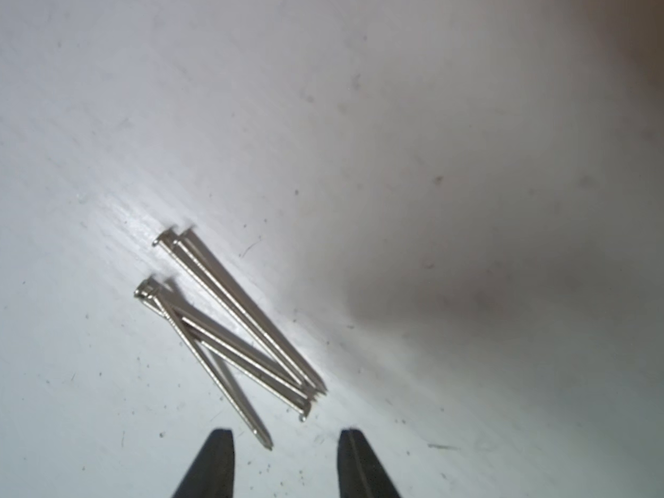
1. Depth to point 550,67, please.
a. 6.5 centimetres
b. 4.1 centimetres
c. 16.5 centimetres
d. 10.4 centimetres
d.
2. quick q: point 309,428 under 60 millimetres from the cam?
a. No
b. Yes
a.
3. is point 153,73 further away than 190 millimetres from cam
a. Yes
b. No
b.
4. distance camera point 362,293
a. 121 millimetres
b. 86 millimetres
a.
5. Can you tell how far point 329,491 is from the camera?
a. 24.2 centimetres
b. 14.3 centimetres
b.
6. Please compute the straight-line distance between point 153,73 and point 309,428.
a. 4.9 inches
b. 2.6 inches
a.
